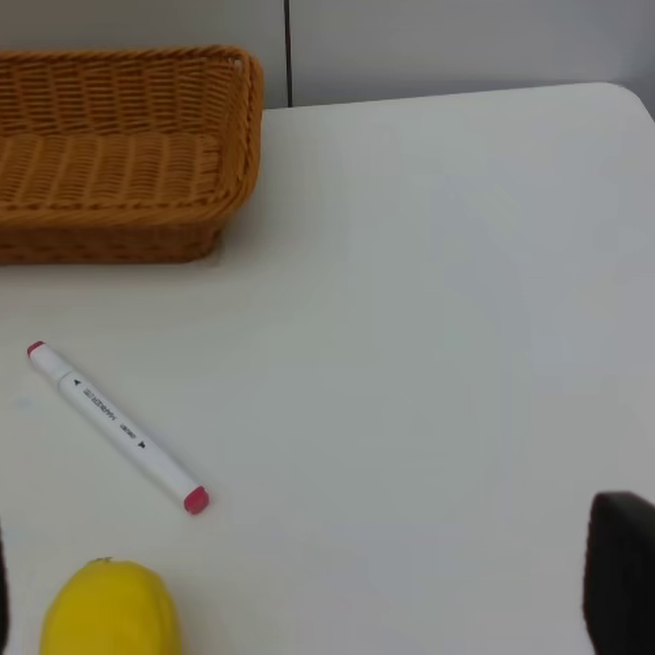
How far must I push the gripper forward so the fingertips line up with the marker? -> The marker: 11.3 in.
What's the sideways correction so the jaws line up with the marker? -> Maybe 3.4 in left.
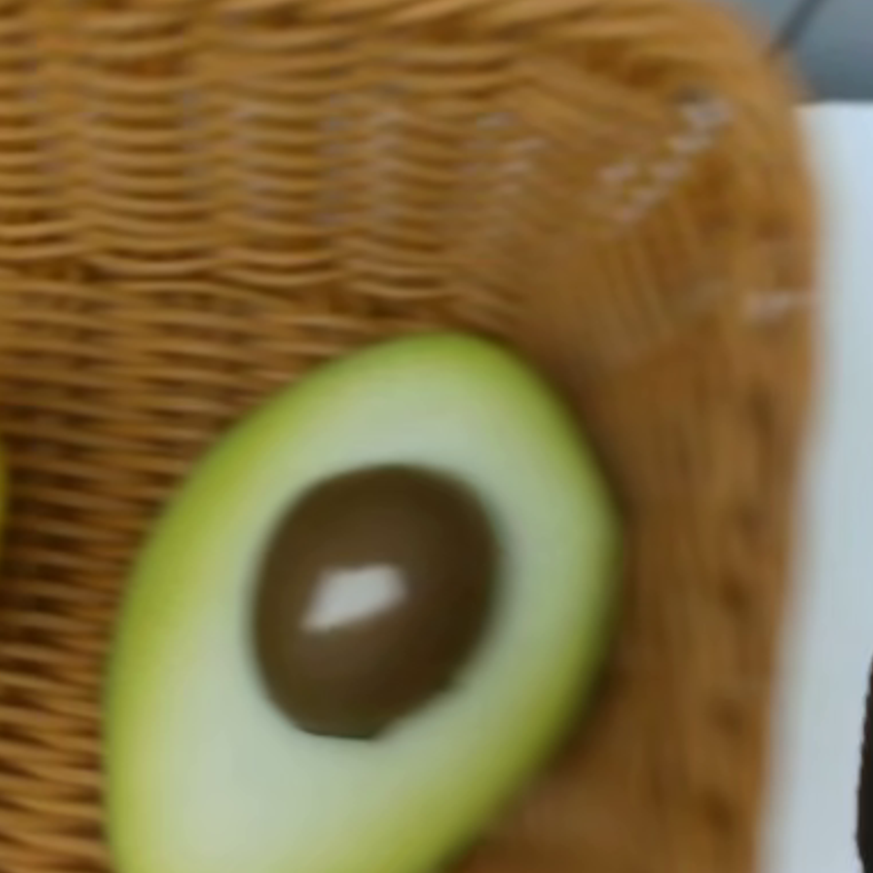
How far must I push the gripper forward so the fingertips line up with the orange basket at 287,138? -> The orange basket at 287,138: 5.0 in.
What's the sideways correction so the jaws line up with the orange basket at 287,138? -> Maybe 0.4 in left.
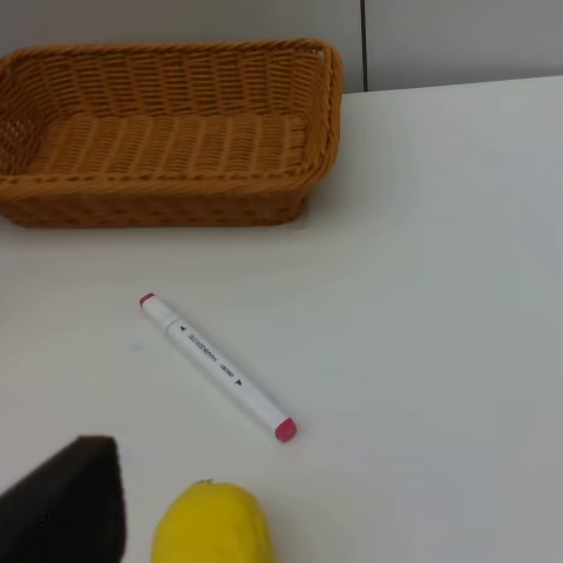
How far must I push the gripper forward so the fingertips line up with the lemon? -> The lemon: 6.6 in.
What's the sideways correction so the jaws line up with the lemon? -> Maybe 2.7 in left.
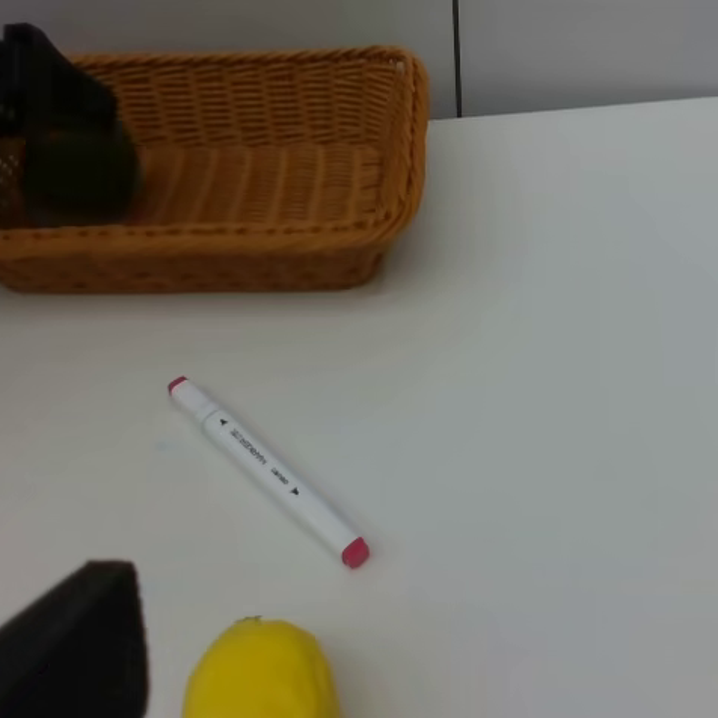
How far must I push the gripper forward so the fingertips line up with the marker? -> The marker: 11.3 in.
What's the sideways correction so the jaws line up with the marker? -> Maybe 3.4 in left.
